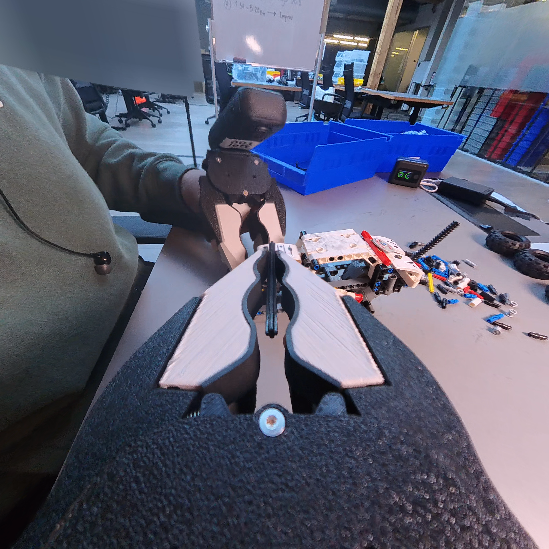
Operator: Assess if the spot at pixel (222, 141) is at a larger distance from the camera than the spot at pixel (394, 236).
Robot: no
Operator: Say how far the green sweatshirt at (53, 208) is from the thin black beam at (271, 291).
Robot: 20.7 cm
Operator: The thin black beam at (271, 291) is how far from the camera?
Robot: 12.1 cm
Operator: Which one is deeper in the image, the green sweatshirt at (53, 208) or the spot at pixel (291, 273)?
Robot: the green sweatshirt at (53, 208)
